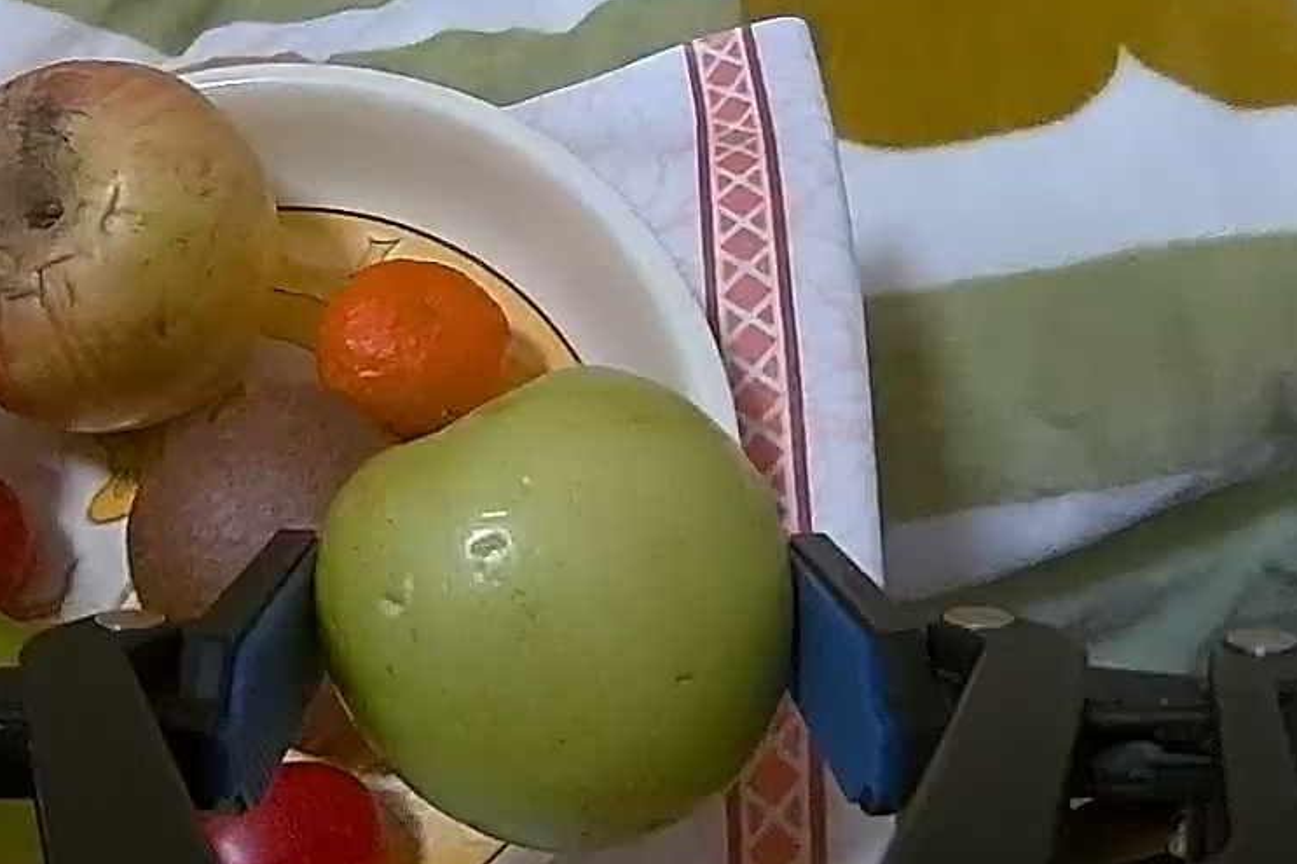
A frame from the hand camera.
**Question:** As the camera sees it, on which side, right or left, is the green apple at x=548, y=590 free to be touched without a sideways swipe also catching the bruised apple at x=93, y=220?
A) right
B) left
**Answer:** A

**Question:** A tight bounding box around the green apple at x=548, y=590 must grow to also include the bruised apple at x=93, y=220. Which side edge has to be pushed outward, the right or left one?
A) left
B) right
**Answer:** A

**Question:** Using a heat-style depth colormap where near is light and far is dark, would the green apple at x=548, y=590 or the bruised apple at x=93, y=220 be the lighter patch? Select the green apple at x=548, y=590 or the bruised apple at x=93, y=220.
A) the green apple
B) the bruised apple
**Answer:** A

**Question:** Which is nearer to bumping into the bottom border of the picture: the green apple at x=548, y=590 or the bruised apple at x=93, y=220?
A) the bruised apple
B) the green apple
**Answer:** B

